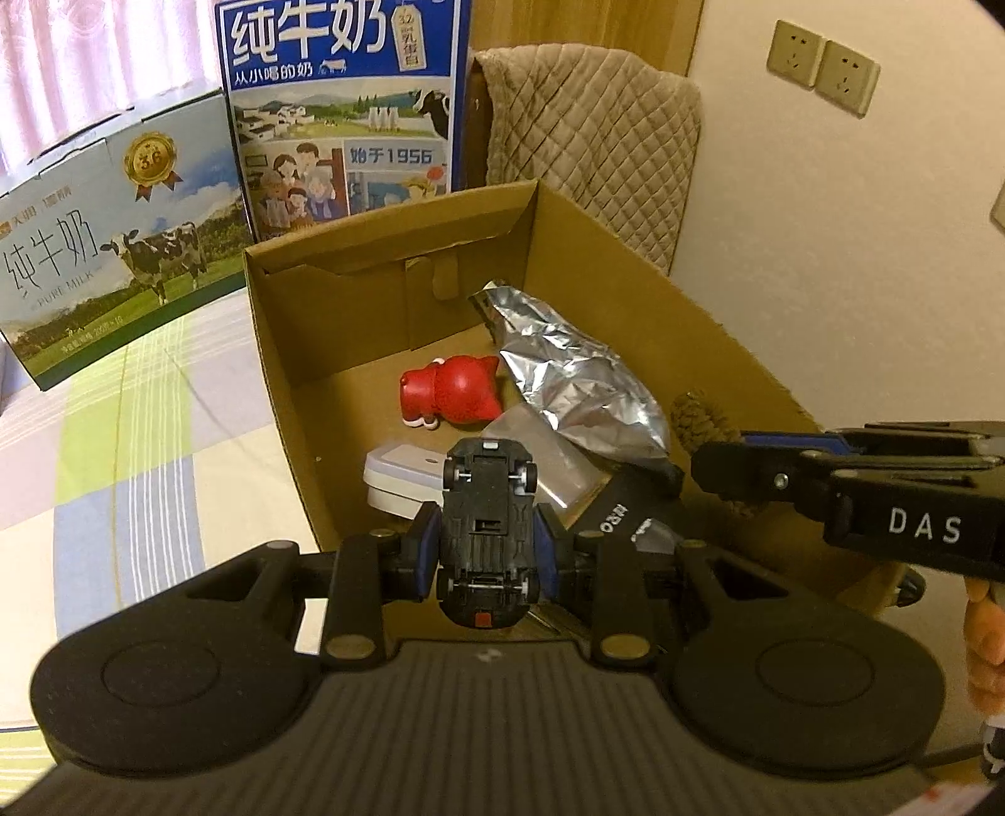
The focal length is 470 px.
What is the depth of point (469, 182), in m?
0.509
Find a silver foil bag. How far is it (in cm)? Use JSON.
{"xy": [566, 375], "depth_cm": 29.3}
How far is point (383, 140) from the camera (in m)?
0.360
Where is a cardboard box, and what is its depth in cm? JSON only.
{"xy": [357, 301], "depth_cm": 31.0}
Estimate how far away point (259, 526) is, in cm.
26.9
